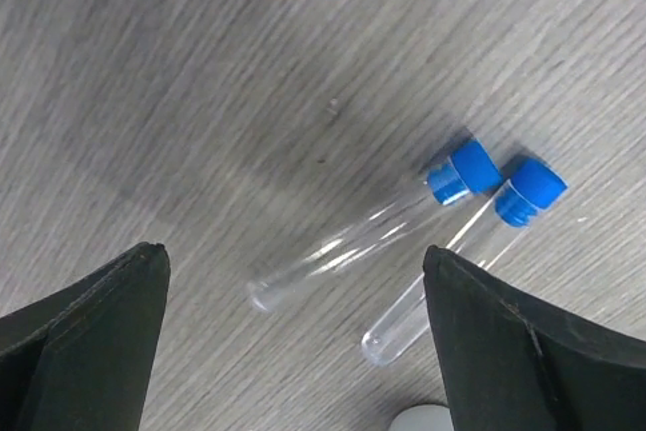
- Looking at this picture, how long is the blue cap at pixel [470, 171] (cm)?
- Roughly 1.7 cm.
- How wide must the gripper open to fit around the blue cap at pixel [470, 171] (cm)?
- Roughly 1.1 cm.
